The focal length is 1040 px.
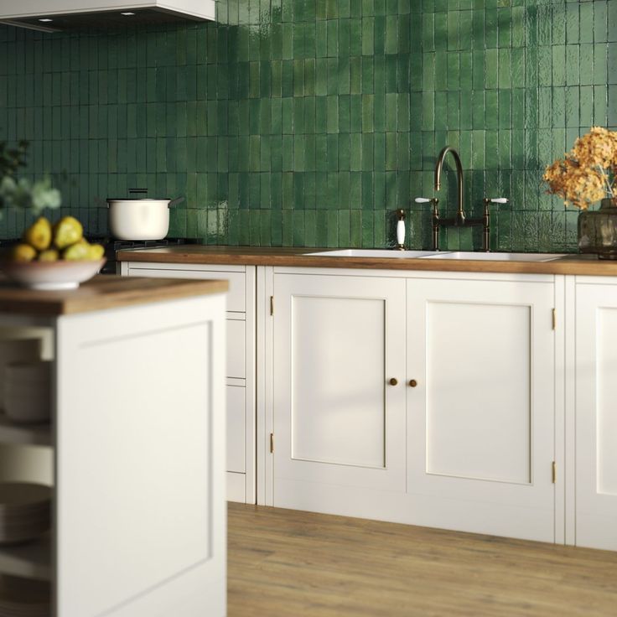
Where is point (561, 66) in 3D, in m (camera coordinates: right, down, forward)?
(0.96, -0.92, 3.94)

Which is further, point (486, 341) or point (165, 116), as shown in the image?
point (165, 116)

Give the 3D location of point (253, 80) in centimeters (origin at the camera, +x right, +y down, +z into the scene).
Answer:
(-24, -100, 453)

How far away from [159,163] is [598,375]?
7.70ft

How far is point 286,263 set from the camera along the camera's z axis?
3754mm

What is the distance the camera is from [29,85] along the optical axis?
5.08 metres

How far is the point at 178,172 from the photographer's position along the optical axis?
4742 mm

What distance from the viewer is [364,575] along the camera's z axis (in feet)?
10.4

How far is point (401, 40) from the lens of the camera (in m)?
4.20

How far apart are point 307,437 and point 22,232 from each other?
213cm

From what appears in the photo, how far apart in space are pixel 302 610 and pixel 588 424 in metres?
1.14

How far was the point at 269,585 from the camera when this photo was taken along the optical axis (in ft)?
10.1

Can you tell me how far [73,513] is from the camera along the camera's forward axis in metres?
2.21

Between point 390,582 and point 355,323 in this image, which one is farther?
point 355,323

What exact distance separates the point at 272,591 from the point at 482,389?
1012 millimetres

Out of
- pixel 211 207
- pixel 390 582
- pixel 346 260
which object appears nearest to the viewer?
pixel 390 582

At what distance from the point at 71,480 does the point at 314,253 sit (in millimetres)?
1833

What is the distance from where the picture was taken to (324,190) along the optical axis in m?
4.41

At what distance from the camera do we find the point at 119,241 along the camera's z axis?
4.35 meters

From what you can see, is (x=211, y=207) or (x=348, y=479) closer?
(x=348, y=479)

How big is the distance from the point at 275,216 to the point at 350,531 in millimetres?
1531

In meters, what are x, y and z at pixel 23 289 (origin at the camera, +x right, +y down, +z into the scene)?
(-0.65, -0.04, 2.37)

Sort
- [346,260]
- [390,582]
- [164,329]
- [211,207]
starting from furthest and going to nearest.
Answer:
[211,207]
[346,260]
[390,582]
[164,329]
